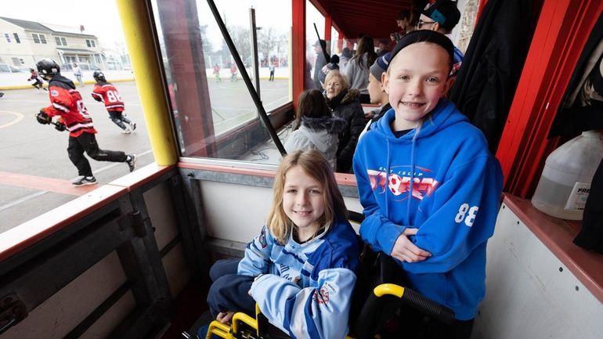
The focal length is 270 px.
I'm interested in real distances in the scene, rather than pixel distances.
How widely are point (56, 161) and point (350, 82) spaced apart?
3384 millimetres

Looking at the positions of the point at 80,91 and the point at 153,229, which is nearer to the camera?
the point at 153,229

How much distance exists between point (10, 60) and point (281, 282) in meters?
1.83

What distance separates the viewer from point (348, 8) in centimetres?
759

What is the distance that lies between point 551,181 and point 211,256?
1.87 metres

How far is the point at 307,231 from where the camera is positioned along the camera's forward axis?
1053mm

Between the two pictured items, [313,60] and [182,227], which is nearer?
[182,227]

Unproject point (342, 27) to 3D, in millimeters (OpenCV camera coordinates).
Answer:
(1660, -5753, 10891)

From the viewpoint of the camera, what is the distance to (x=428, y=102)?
73cm

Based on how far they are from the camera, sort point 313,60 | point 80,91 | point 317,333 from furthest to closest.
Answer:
point 313,60 → point 80,91 → point 317,333

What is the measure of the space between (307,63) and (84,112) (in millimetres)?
3416

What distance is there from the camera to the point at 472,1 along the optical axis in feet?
6.15

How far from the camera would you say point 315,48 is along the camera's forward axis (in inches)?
215

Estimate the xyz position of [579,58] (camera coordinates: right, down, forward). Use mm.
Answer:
(819, -328, 796)

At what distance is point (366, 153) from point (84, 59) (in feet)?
7.65

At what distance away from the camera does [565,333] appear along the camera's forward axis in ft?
2.49

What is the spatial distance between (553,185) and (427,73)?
641mm

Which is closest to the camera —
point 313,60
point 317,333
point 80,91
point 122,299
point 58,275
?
point 317,333

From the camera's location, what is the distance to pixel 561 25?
2.91 feet

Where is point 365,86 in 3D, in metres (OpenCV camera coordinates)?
(0.87, -1.13, 3.68)

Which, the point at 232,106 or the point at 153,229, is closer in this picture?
the point at 153,229

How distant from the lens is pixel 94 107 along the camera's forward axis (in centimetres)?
396

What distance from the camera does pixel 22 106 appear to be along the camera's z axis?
7.16 ft
